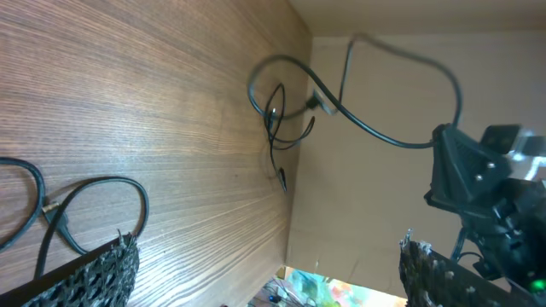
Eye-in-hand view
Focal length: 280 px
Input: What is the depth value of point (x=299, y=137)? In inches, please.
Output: That's 35.9 in.
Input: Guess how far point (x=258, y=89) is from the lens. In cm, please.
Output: That's 61.4 cm.
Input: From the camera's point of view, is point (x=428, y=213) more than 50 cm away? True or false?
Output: True.
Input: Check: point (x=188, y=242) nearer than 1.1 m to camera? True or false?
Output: True.
